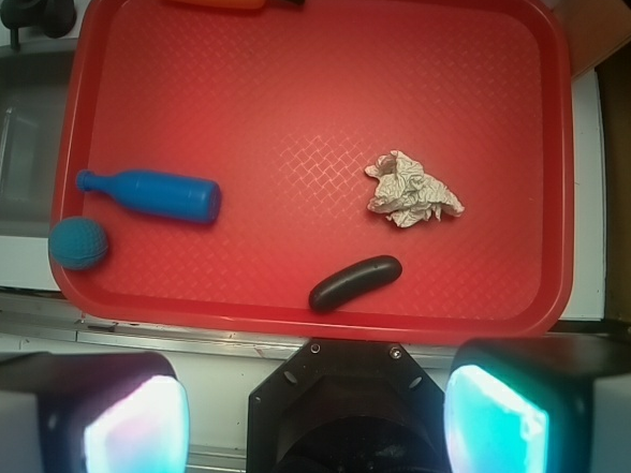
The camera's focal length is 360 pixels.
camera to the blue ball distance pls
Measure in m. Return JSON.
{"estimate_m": 0.250}
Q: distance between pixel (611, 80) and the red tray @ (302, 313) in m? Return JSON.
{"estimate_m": 0.329}
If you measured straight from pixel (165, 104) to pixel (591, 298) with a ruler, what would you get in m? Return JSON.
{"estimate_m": 0.391}
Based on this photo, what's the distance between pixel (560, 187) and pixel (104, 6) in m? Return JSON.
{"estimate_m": 0.416}
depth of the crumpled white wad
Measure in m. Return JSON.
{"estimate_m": 0.269}
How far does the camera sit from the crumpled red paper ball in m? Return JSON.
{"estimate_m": null}
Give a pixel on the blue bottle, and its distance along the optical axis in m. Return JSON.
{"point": [152, 194], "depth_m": 0.253}
